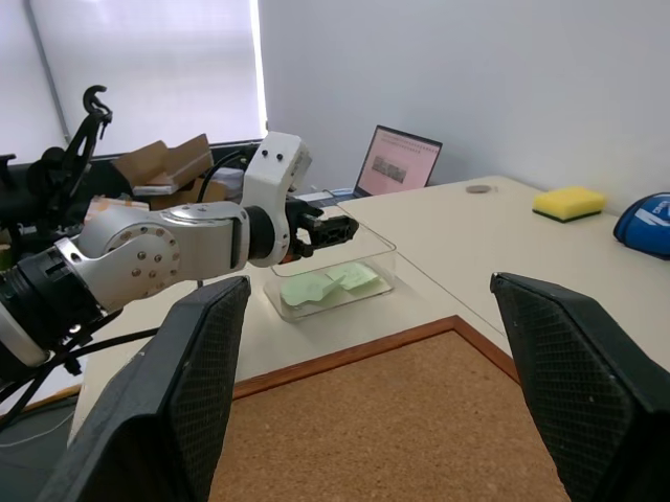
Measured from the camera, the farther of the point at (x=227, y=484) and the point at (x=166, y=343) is the point at (x=227, y=484).
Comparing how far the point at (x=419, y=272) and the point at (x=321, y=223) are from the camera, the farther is the point at (x=419, y=272).
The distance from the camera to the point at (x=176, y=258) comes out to 11.4in.
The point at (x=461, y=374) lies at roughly 15.1in from the camera.
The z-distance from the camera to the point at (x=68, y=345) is 10.7in.
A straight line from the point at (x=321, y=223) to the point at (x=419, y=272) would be 8.4in long.
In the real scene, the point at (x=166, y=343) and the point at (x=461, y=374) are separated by 14.4in, point to point.
